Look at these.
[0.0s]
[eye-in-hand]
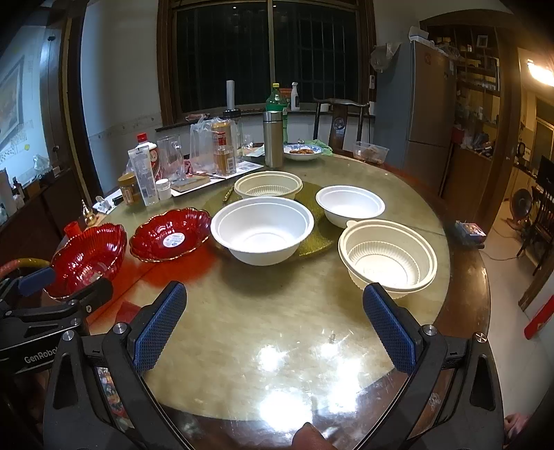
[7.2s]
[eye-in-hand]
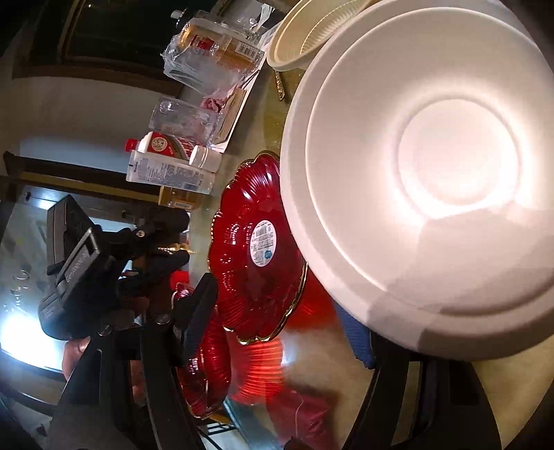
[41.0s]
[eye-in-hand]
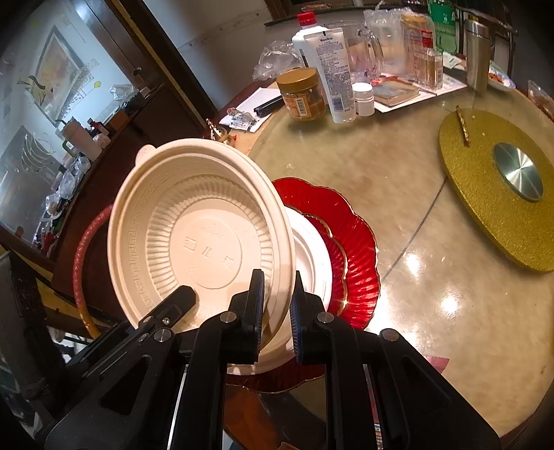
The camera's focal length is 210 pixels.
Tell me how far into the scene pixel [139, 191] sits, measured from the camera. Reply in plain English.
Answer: Seen from the camera, pixel [139, 191] lies at a depth of 13.8 centimeters.
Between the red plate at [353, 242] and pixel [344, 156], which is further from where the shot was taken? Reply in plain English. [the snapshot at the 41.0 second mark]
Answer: Of pixel [344, 156] and the red plate at [353, 242], the more remote from the camera is pixel [344, 156].
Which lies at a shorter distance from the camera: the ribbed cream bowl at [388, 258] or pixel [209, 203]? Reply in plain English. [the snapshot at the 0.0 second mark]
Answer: Between the ribbed cream bowl at [388, 258] and pixel [209, 203], the one closer to the camera is the ribbed cream bowl at [388, 258].
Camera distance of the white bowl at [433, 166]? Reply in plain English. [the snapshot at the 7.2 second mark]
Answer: The camera is separated from the white bowl at [433, 166] by 8.7 centimeters.
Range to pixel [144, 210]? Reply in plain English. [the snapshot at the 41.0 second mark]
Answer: Relative to the camera, pixel [144, 210] sits at a depth of 14.8 centimeters.
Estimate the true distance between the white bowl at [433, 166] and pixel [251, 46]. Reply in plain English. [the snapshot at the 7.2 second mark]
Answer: As the crow flies, the white bowl at [433, 166] to pixel [251, 46] is 38.0 centimeters.
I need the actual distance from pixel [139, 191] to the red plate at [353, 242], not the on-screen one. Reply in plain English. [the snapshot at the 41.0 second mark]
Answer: The 3D distance between pixel [139, 191] and the red plate at [353, 242] comes to 17.5 centimeters.
